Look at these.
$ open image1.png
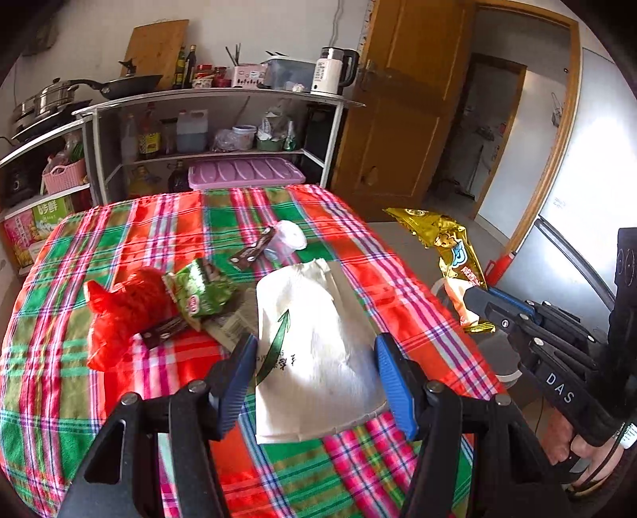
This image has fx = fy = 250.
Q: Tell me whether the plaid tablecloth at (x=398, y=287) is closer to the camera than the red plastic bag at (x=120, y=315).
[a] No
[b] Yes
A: [a]
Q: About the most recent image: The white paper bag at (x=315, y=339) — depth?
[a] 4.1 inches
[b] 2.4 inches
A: [a]
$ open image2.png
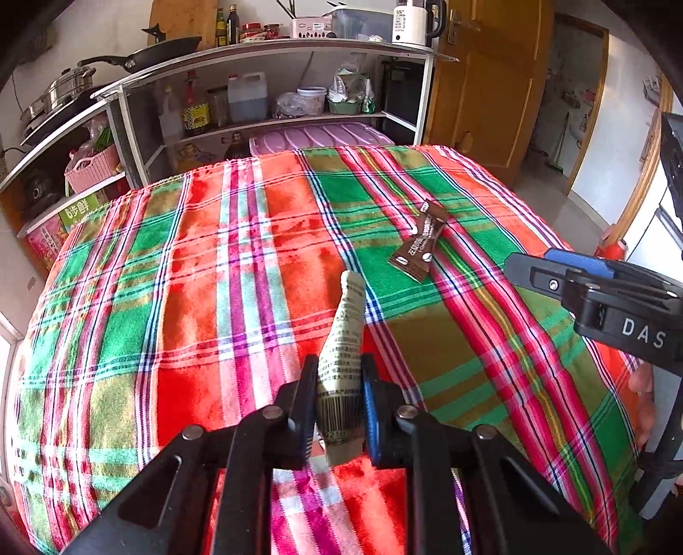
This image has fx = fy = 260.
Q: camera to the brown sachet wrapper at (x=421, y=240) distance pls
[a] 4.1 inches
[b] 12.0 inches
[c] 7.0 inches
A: [c]
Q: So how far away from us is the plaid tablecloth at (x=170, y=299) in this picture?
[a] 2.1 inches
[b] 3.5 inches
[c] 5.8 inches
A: [c]
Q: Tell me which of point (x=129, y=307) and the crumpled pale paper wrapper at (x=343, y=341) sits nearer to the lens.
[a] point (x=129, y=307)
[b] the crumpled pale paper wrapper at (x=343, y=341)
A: [b]
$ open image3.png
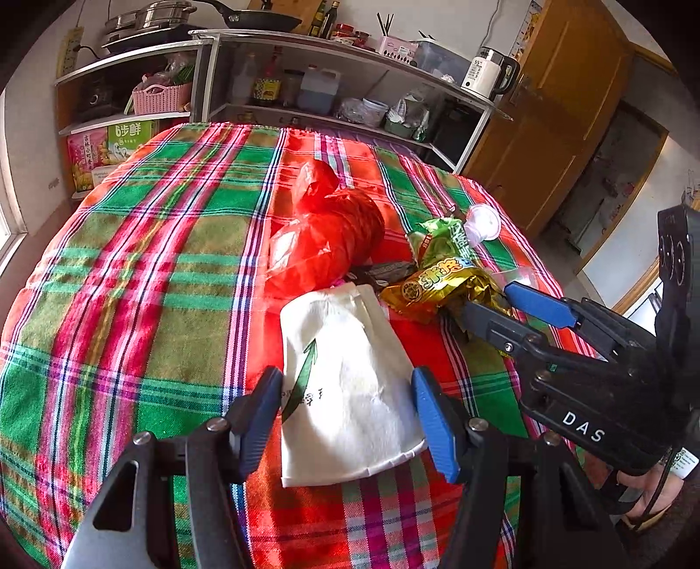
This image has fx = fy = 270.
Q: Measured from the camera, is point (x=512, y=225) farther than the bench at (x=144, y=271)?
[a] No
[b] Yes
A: [b]
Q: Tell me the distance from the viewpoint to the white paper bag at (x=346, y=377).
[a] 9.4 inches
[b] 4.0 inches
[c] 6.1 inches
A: [b]
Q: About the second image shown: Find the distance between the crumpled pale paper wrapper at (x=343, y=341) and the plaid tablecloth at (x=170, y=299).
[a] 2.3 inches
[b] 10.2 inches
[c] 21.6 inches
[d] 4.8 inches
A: [d]
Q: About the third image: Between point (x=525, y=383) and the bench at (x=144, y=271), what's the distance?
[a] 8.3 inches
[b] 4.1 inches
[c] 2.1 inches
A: [a]
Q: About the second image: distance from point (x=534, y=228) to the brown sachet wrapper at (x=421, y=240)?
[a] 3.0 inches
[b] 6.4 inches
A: [b]
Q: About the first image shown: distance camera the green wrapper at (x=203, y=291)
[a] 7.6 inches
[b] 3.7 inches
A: [a]
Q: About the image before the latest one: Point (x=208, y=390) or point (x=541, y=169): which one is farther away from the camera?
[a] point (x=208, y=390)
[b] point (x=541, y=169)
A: [b]
